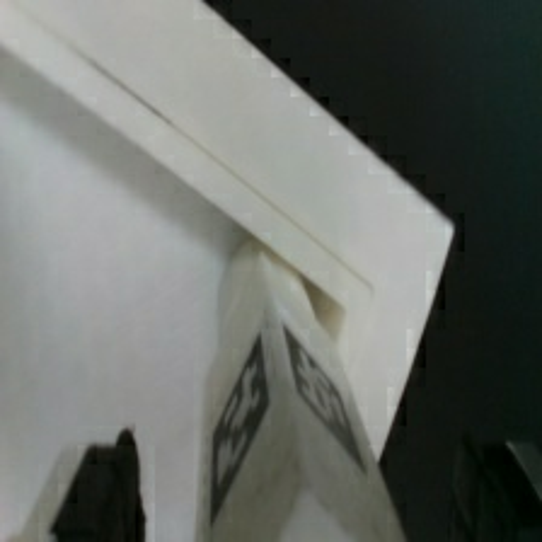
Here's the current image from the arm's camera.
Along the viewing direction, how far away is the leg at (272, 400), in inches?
3.0 inches

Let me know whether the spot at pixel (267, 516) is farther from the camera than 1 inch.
Yep

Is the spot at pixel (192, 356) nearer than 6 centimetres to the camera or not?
Nope

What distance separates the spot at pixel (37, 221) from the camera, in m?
0.134 metres

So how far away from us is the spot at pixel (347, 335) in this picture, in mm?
129 millimetres

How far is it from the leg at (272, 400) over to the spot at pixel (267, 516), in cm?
1.5 centimetres

